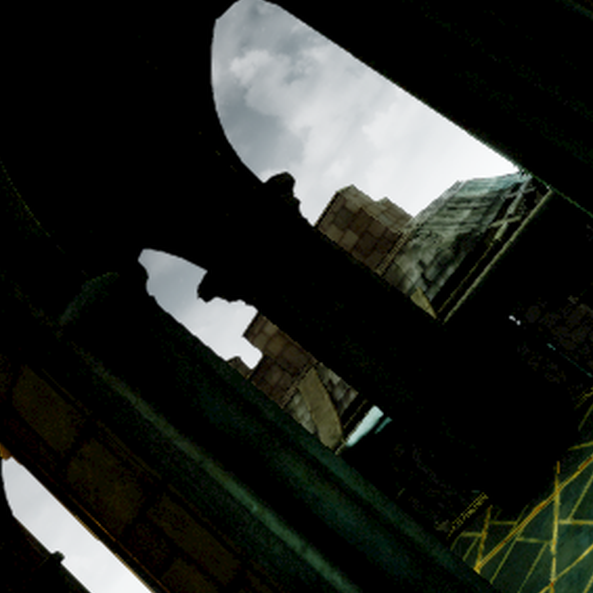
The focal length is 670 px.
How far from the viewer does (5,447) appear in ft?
11.9

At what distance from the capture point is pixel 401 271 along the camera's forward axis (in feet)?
52.6

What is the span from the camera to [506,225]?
50.7 ft

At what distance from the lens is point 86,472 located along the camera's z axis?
335cm

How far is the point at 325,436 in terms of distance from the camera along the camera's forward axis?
16.9 meters

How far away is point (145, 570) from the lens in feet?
11.3

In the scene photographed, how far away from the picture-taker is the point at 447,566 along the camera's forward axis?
3.50m
